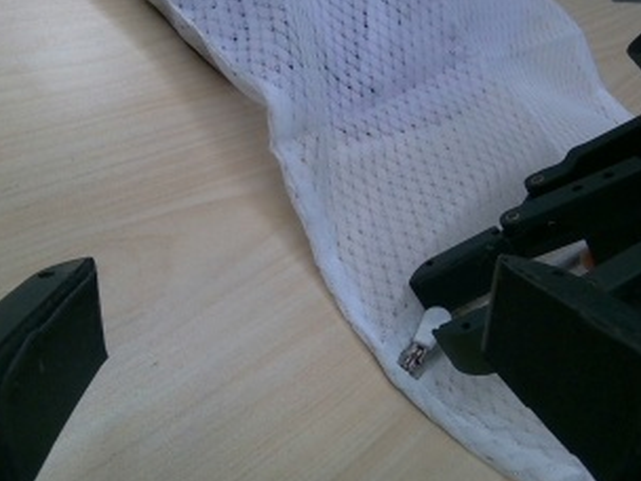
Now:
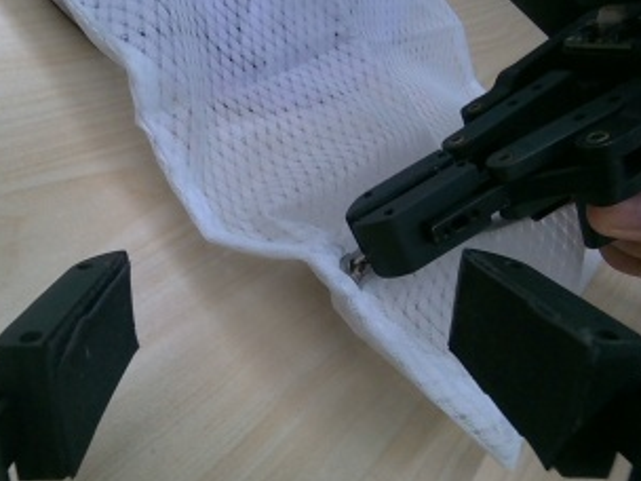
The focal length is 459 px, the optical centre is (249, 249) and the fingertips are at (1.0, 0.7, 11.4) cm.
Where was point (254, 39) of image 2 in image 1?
[372, 64]
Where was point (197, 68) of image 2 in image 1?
[319, 99]
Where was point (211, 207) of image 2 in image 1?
[330, 231]
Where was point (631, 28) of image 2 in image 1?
out of view
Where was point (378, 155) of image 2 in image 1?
[498, 178]
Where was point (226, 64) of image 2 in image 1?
[345, 92]
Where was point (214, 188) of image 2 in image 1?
[333, 211]
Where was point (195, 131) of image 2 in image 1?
[320, 157]
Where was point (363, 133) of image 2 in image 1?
[483, 154]
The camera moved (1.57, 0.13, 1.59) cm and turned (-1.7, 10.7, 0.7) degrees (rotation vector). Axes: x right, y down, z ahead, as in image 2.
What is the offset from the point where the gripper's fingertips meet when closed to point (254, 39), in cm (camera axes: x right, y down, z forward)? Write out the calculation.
Same point in image 1: (372, 64)
Lens distortion: small
Without the rotation = (372, 64) rotated by (1.7, -10.7, -0.7) degrees = (282, 53)
Disparity in x = 282 - 254 = 28 px
Pixels from centre = 282 - 249 = 33 px
Depth = (focal length · move right - pixels from centre · move ahead) / disparity = (459 · 1.57 - 33 · 1.59) / 28 = (720.63 - 52.47) / 28 = 668.16 / 28 = 23.9 cm
Right of the camera = (x - centre x) · depth / focal length = (254 - 249) · 23.9 / 459 = 0.3 cm
Down from the camera = (y - centre y) · depth / focal length = (39 - 249) · 23.9 / 459 = -10.9 cm
Offset = (right, down, depth) - fingertips = (0.3, -10.9, 23.9) - (1.0, 0.7, 11.4) = (-0.7, -11.6, 12.5) cm
Between the fingers? no
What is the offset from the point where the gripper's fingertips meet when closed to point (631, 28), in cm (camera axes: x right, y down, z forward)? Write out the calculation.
Same point in image 1: out of view, so can't triangulate
Depth ≈ 14.1 cm
Right of the camera ≈ 11.9 cm
Down from the camera ≈ -6.8 cm
Offset = (right, down, depth) - fingertips = (11.9, -6.8, 14.1) - (1.0, 0.7, 11.4) = (10.9, -7.5, 2.7) cm
Between the fingers? no
